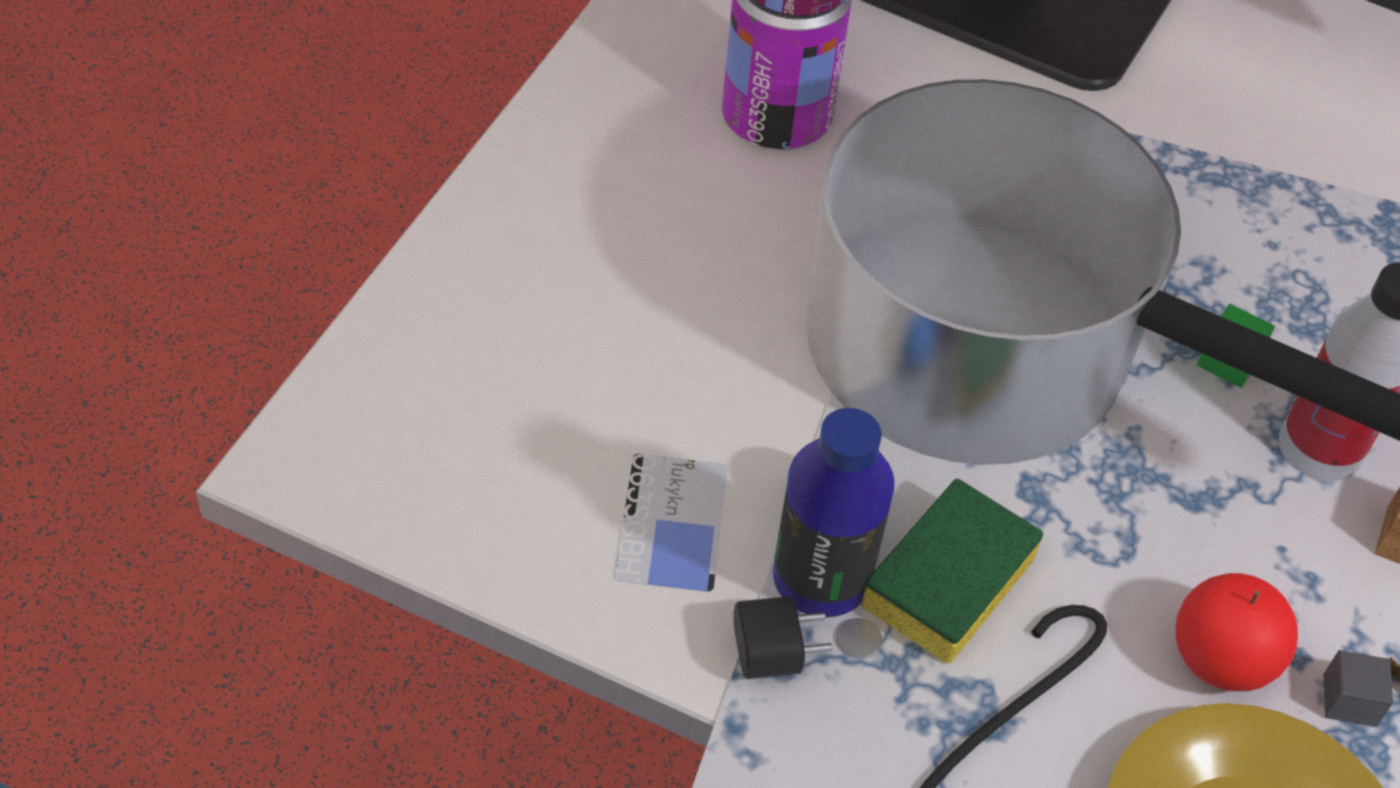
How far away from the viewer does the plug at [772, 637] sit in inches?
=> 38.5in
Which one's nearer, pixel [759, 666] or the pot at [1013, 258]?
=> pixel [759, 666]
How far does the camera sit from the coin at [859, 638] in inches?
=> 39.7in
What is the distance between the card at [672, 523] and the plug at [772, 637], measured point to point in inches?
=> 4.1in
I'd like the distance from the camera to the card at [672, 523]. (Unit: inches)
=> 41.3in
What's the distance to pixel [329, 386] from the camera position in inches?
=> 43.1in
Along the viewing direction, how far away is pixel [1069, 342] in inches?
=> 39.5in
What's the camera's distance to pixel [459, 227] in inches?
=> 46.4in
